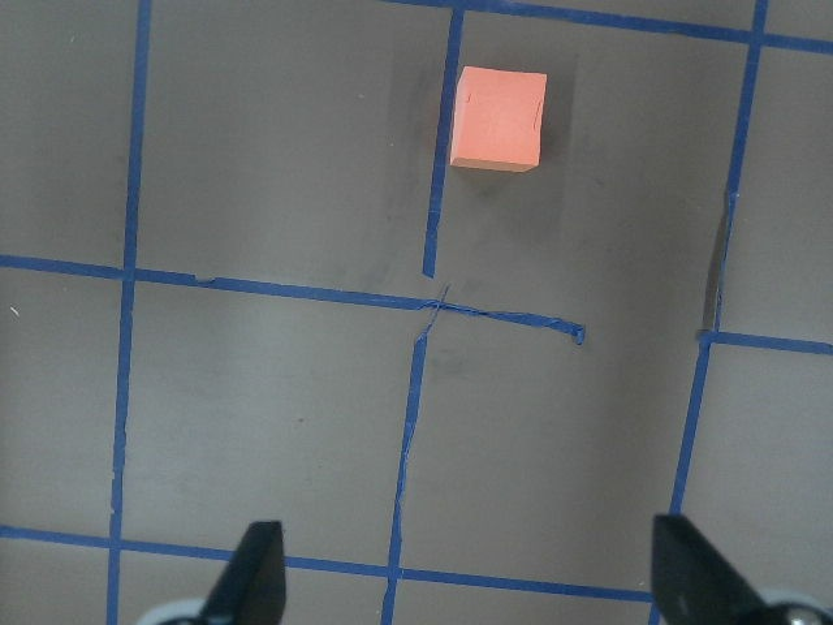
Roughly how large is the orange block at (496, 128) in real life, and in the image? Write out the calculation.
Actual size ≈ 6.6 cm
Endpoints: (493, 168), (502, 71)
Apparent size = sqrt((502 - 493)^2 + (168 - 71)^2) = 97 px
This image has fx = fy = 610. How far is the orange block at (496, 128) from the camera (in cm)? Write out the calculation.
Depth = focal length * actual size / apparent size = 610 * 6.6 / 97 = 41.5 cm
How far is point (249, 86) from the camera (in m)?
0.479
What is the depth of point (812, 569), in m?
0.537
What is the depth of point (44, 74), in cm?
47.6
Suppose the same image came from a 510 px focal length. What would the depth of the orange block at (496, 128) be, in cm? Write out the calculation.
Depth = focal length * actual size / apparent size = 510 * 6.6 / 97 = 34.7 cm
